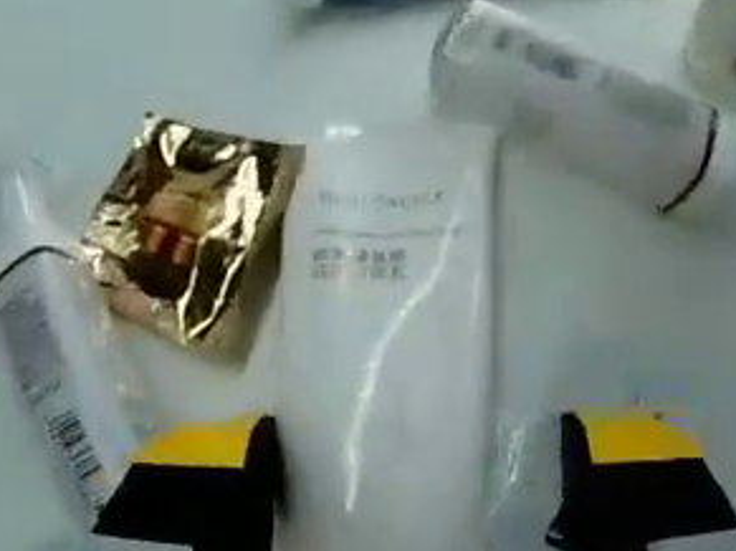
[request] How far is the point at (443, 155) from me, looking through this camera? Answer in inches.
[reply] Estimated at 5.5 in.
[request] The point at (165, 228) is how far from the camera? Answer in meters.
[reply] Around 0.146 m.
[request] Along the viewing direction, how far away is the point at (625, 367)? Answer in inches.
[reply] Depth: 5.2 in.
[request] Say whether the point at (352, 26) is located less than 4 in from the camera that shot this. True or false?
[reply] False
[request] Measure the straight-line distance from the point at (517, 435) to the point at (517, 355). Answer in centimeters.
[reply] Somewhere around 2.1 cm.
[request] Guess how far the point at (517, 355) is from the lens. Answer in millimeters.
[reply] Its depth is about 134 mm.
